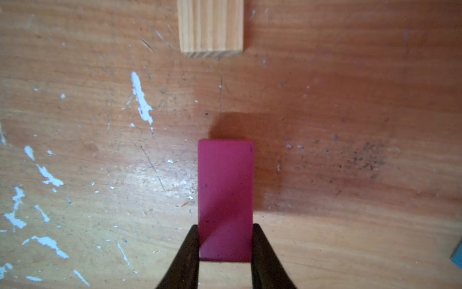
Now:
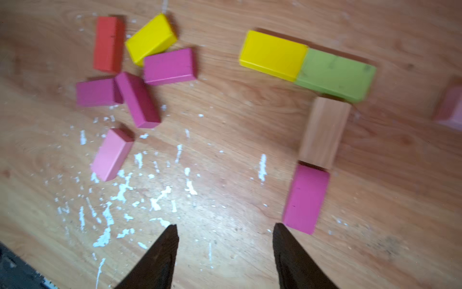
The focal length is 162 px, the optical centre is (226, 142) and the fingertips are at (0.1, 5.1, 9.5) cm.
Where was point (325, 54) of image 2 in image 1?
out of view
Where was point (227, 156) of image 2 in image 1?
[77, 101]
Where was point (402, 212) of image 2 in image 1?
[384, 91]
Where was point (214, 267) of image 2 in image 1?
[138, 271]
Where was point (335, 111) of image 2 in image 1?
out of view
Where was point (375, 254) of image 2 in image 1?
[351, 175]
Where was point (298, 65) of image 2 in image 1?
out of view
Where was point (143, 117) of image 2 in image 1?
out of view
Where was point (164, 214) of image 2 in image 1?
[36, 229]
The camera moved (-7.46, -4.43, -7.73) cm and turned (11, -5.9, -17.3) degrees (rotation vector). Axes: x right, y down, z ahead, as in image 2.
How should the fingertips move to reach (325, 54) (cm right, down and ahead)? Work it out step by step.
Same point in image 1: out of view, so can't triangulate
Estimated depth ≈ 15.2 cm
Right of the camera ≈ 9.3 cm
Down from the camera ≈ -7.7 cm
From the fingertips = (right, down, depth) - fingertips = (9.3, -7.7, 15.2) - (0.1, 5.1, 9.5) = (9.2, -12.8, 5.7) cm
Between the fingers? no
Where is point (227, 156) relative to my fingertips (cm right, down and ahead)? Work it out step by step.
Same point in image 1: (77, 101)
Lens distortion: small
Without the rotation = (77, 101) rotated by (-11, 5.9, 17.3) degrees = (123, 100)
Parallax in x = 123 - 227 = -104 px
Pixels from centre = 123 - 226 = -103 px
Depth = (focal length · move right - pixels from centre · move ahead) / parallax = (162 · (-7.46) - (-103) · (-7.73)) / (-104) = (-1208.52 - 796.19) / (-104) = -2004.71 / (-104) = 19.3 cm
Right of the camera = (x - centre x) · depth / focal length = (227 - 226) · 19.3 / 162 = 0.1 cm
Down from the camera = (y - centre y) · depth / focal length = (156 - 142) · 19.3 / 162 = 1.7 cm
From the fingertips = (right, down, depth) - fingertips = (0.1, 1.7, 19.3) - (0.1, 5.1, 9.5) = (0.0, -3.4, 9.8) cm
Between the fingers? no
